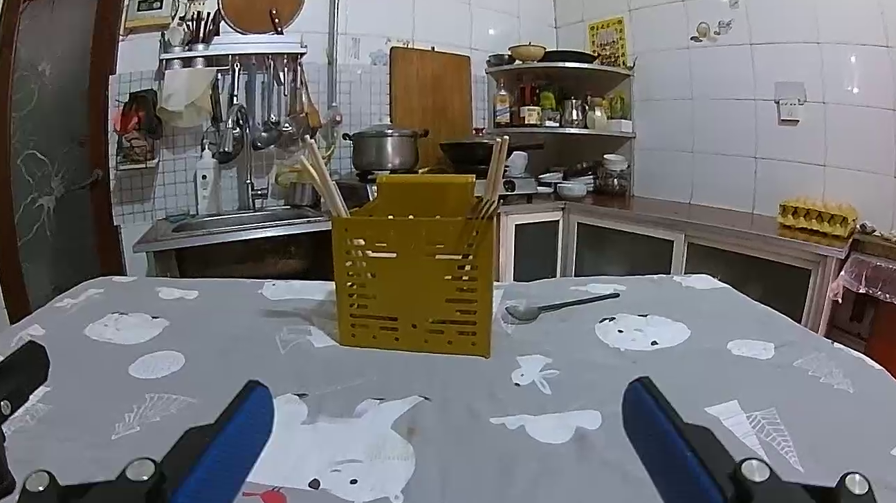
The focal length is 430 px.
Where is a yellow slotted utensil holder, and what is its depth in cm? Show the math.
Pixel: (414, 286)
Opposite edges: (333, 266), (494, 266)
Size in the image = 494 - 333 = 161 px
Real size ~ 15.2 cm
Distance from the camera = focal length * real size / size in the image = 430 * 15.2 / 161 = 40.6 cm
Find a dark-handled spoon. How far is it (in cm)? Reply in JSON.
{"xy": [556, 305], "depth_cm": 50.2}
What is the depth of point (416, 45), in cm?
182.6
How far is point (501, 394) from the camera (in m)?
0.325
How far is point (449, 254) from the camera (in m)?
0.384
